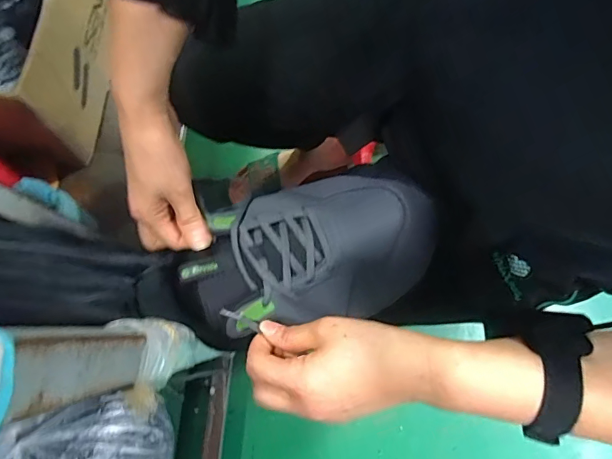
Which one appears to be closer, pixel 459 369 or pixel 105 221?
pixel 459 369

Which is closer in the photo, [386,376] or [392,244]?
[386,376]

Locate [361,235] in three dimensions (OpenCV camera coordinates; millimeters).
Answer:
(48, 5, 395)

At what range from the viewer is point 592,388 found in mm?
280

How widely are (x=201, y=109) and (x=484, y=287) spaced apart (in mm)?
332

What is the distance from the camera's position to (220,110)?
1.577 ft

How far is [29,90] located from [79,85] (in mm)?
143

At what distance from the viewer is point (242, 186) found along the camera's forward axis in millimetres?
904

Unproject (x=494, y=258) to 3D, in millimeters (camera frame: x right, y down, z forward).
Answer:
(168, 26, 416)

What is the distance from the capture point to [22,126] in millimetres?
635

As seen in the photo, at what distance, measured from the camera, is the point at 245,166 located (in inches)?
34.90

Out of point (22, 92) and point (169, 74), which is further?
point (22, 92)

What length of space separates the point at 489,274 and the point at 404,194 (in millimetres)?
106

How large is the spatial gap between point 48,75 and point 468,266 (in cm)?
59.0

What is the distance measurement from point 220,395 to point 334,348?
0.508 meters

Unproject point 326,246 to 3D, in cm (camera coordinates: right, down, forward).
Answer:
(1.7, 1.4, 39.4)

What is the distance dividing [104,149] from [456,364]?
2.409 ft

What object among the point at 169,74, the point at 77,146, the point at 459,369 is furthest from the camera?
the point at 77,146

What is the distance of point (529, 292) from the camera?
435 millimetres

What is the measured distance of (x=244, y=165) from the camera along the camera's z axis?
88.1 centimetres

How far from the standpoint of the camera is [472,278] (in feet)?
1.389

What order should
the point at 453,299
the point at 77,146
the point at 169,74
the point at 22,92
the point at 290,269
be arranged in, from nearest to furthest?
the point at 169,74 → the point at 290,269 → the point at 453,299 → the point at 22,92 → the point at 77,146

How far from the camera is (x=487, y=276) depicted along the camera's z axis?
1.387 feet
